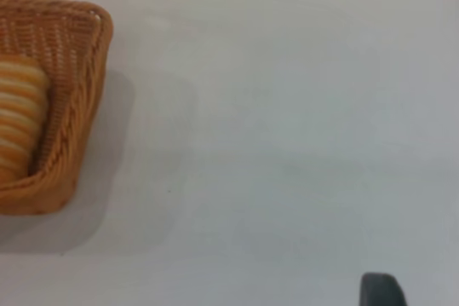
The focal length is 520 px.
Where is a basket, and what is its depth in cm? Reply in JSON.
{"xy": [65, 34], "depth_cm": 47.3}
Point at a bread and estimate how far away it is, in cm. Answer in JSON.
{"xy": [23, 79], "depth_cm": 46.1}
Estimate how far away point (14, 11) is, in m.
0.465
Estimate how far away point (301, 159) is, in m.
0.498
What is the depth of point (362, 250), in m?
0.456
